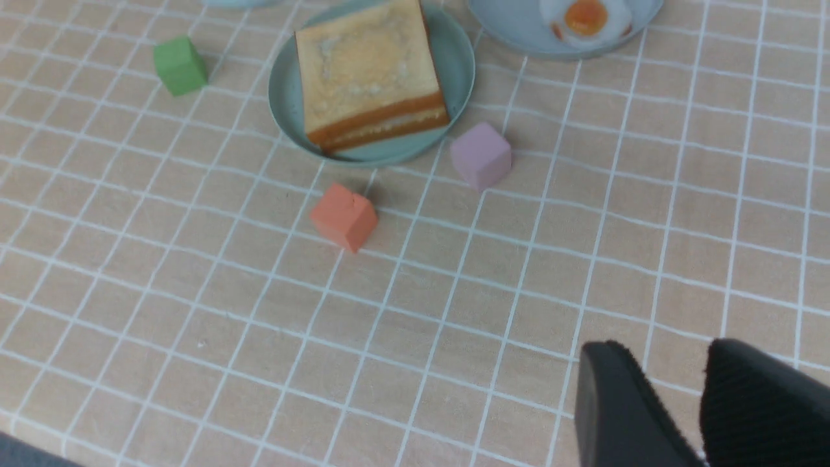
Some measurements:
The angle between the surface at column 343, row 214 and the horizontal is 2 deg.
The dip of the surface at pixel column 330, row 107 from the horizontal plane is 7 deg.
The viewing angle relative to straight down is 27 deg.
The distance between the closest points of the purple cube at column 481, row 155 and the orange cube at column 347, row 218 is 7.3 cm.
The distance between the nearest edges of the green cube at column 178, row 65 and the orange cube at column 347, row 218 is 20.0 cm.
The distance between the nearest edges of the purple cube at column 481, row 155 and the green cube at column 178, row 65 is 26.0 cm.
